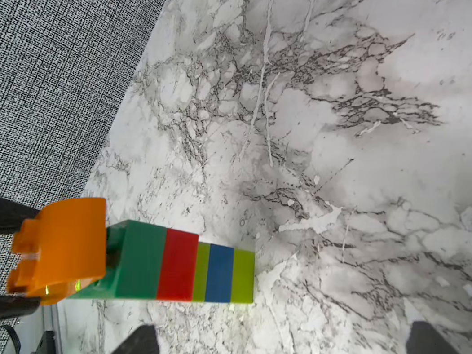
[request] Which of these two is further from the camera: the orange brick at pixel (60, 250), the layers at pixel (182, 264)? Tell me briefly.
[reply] My answer is the layers.
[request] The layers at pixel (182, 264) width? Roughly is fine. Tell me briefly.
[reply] Approximately 17 mm.
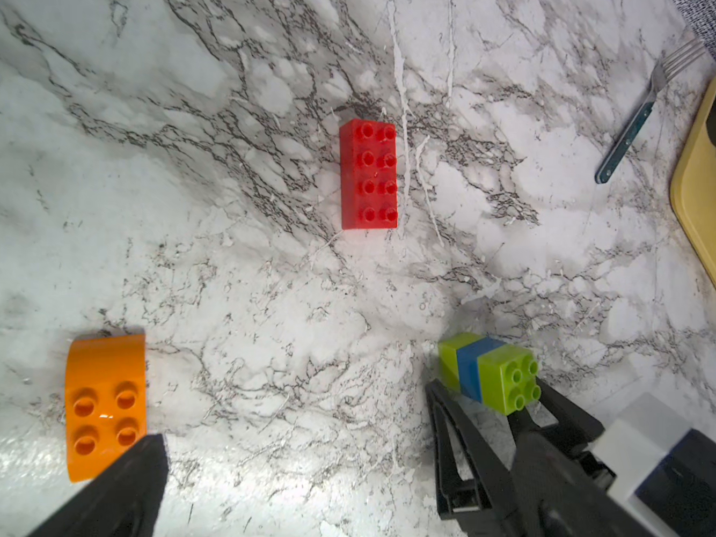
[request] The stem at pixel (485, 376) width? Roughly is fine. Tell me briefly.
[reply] Approximately 40 mm.
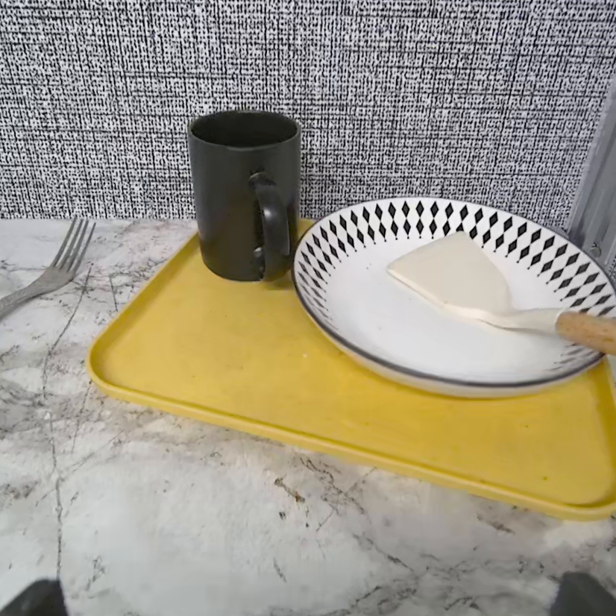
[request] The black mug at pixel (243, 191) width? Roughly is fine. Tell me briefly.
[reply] Approximately 76 mm.
